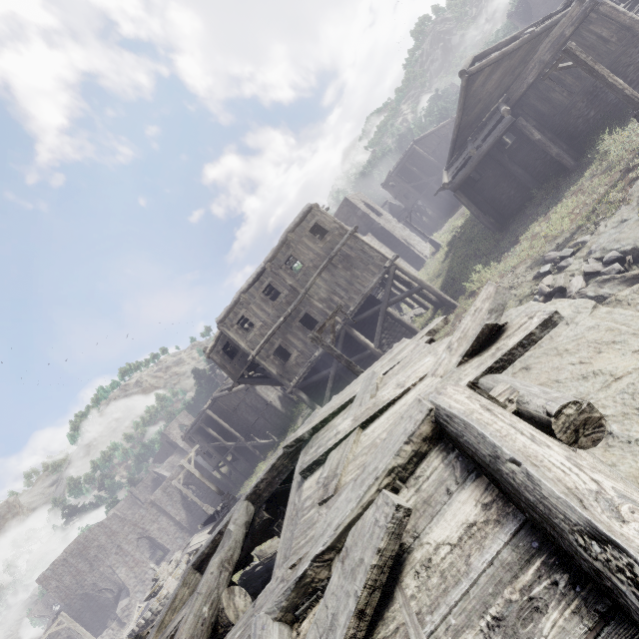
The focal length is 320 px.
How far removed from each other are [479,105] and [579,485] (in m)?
23.5

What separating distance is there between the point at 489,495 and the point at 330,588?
122cm

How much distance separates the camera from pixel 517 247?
1606 centimetres

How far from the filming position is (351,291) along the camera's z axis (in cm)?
1827

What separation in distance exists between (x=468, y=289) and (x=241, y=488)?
32923 mm

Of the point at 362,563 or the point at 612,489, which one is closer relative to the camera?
the point at 612,489

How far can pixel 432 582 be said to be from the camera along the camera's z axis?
1.75m

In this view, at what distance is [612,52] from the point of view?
15328mm

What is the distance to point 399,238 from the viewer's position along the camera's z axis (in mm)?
35188

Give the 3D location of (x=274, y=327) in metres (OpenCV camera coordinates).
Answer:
(-2.59, 0.48, 18.22)

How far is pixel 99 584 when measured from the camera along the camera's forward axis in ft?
157

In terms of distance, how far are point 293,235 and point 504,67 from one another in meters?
14.6

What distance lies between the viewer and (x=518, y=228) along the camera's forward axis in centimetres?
1808

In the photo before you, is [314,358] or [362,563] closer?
[362,563]

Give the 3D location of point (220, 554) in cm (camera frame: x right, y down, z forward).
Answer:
(-172, 407, 553)

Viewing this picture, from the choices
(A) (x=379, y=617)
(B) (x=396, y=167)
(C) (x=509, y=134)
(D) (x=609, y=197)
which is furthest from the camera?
(B) (x=396, y=167)

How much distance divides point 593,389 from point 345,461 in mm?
5621

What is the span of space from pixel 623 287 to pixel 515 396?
31.6 ft

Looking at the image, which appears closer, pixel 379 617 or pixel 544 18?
pixel 379 617

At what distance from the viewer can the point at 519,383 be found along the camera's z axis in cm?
255

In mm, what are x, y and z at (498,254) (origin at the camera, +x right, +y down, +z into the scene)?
(10097, -3684, 18000)

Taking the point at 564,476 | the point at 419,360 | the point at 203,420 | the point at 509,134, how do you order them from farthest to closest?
the point at 203,420 → the point at 509,134 → the point at 419,360 → the point at 564,476

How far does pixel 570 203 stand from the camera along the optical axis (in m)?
13.9
